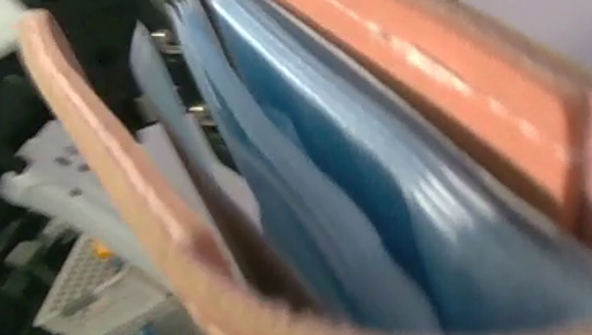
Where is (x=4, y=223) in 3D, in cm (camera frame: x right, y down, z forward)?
(-128.7, 24.8, 328.3)

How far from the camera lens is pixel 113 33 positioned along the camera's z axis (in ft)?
0.583

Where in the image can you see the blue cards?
[384, 195]

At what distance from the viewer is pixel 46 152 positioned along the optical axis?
19.57 inches

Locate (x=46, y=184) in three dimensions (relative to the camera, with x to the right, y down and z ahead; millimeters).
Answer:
(-165, 11, 491)

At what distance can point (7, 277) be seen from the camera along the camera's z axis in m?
2.797

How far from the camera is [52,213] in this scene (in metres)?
0.510

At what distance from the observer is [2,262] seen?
9.632ft

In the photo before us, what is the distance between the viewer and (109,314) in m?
1.050

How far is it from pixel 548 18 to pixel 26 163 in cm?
50.9

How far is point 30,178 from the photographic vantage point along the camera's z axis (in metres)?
0.490

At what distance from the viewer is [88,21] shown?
172mm
